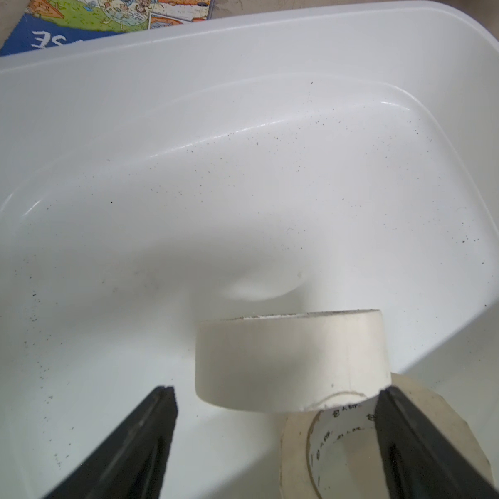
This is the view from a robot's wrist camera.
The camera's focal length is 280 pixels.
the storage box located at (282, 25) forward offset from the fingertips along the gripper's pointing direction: 6.5 in
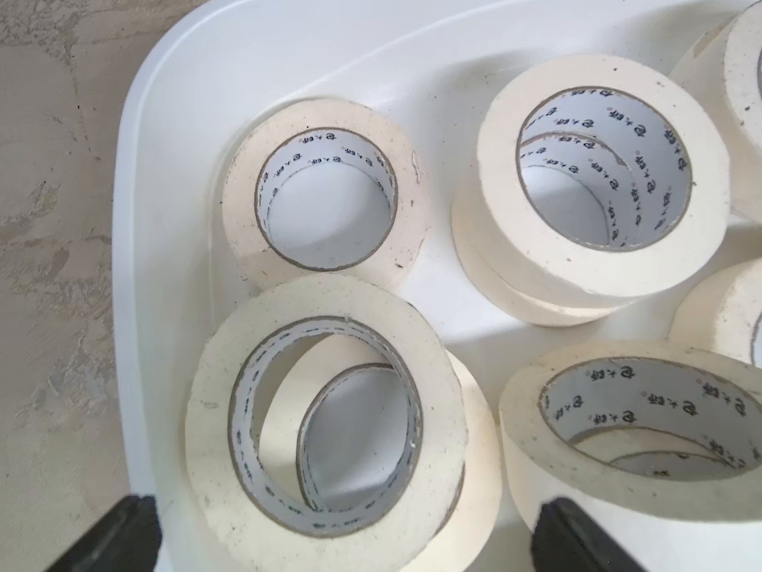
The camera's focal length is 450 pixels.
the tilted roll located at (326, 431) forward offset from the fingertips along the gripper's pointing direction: 4.8 in
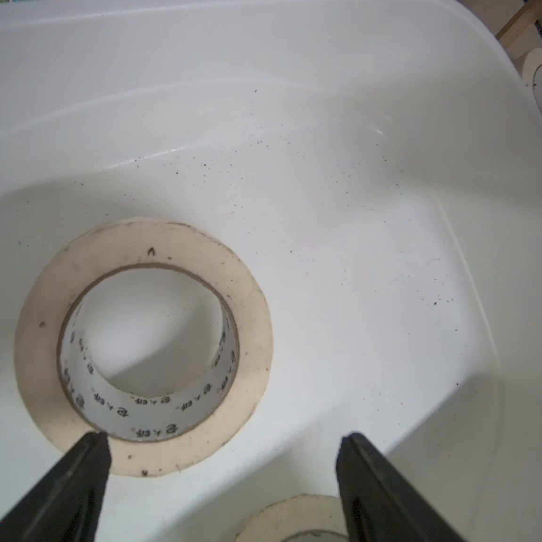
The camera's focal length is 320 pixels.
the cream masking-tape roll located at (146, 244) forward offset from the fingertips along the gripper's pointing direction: 2.1 in
